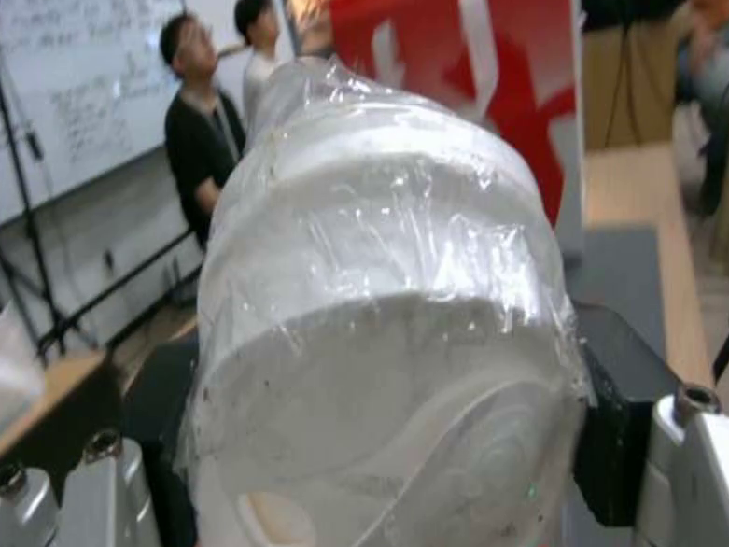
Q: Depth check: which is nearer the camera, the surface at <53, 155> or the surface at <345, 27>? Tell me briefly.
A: I'd say the surface at <345, 27>.
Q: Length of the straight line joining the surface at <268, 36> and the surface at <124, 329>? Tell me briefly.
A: Around 158 centimetres, point to point.
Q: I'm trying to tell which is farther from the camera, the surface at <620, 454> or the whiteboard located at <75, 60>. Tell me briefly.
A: That would be the whiteboard located at <75, 60>.
